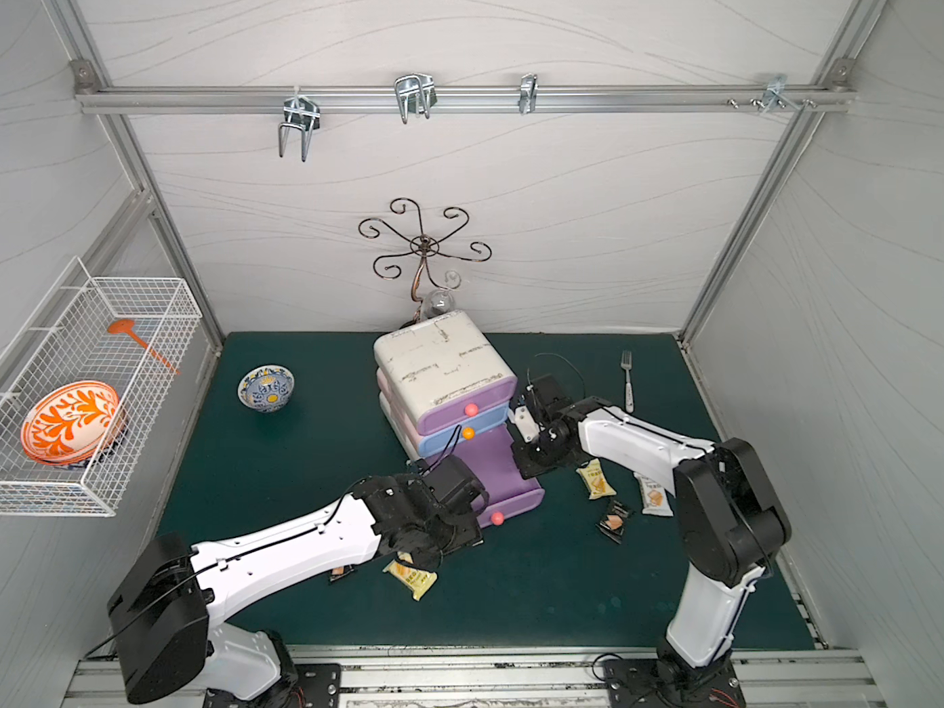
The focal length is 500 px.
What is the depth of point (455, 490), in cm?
59.8
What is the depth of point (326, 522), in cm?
50.8
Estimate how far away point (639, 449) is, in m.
0.60
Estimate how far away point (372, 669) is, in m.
0.78
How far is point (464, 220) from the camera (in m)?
0.98
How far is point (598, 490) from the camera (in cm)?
95.5
